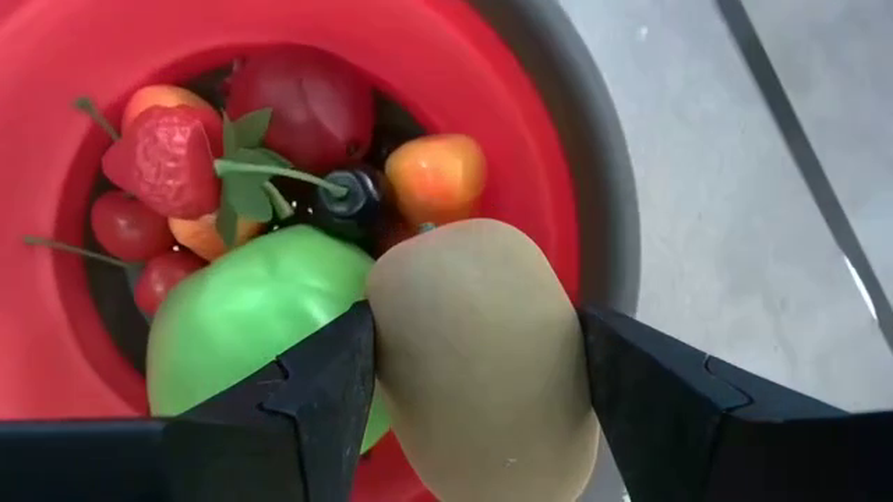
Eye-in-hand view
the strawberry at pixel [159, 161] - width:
0.029 metres.
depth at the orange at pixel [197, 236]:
0.142 metres.
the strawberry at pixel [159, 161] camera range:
0.118 metres.
